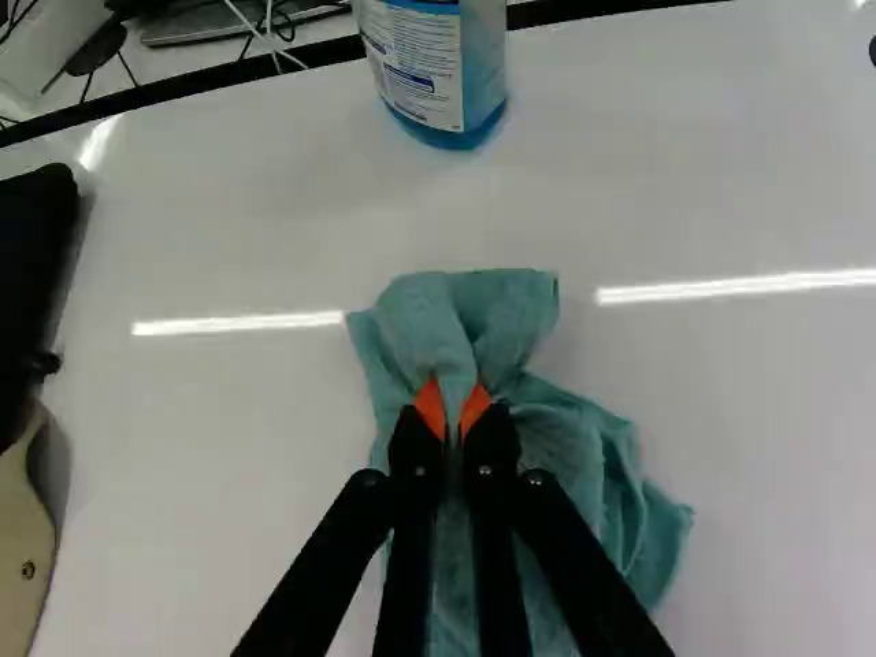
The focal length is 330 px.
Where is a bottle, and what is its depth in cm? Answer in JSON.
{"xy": [435, 51], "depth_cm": 19.6}
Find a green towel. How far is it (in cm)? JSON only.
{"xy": [455, 327], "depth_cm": 15.2}
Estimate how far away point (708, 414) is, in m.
0.192
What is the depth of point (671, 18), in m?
0.279
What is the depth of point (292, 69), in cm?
33.2
